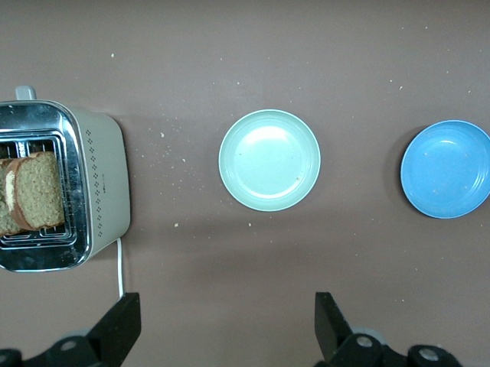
The real width of the pale green plate at pixel 269,160 is roughly twenty centimetres.
The pale green plate at pixel 269,160 appears at a camera distance of sixty centimetres.
Checking the blue plate at pixel 446,169 against the toaster, the one with less depth is the toaster.
